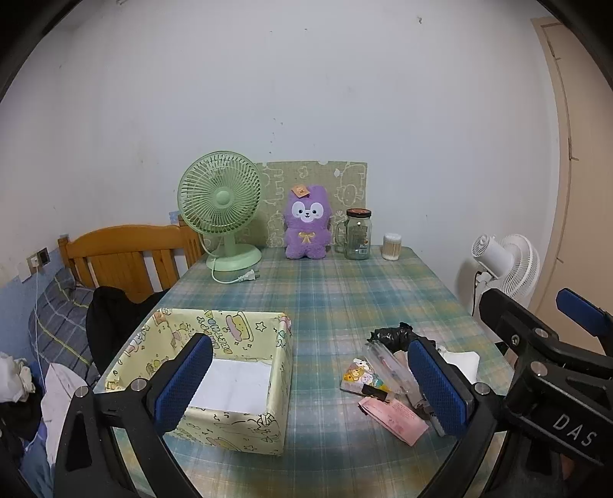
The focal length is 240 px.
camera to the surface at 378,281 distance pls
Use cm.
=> 56.0 centimeters
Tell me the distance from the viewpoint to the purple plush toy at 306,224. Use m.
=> 0.652 meters
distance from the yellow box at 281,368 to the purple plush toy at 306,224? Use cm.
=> 48.6 centimeters
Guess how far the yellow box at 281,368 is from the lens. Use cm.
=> 21.9 centimeters
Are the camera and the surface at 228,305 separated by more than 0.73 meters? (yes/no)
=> no
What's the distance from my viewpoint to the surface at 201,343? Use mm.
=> 99 millimeters
